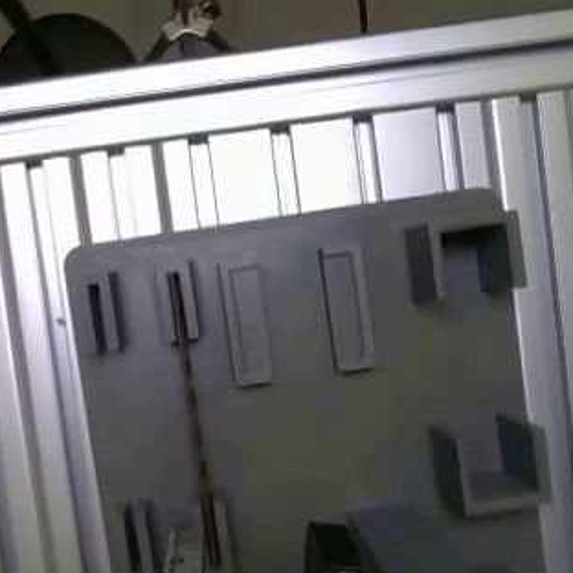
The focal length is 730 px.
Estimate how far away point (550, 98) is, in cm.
34.2
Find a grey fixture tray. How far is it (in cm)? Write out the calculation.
Position in the image: (351, 331)
Edge pixels: (96, 469), (523, 406)
Span in the image = sqrt((523 - 96)^2 + (469 - 406)^2) = 432 px
Actual span: about 20.5 cm
Depth = focal length * actual span / span in the image = 730 * 20.5 / 432 = 34.6 cm
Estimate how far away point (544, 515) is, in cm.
35.1
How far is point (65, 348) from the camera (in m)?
0.352
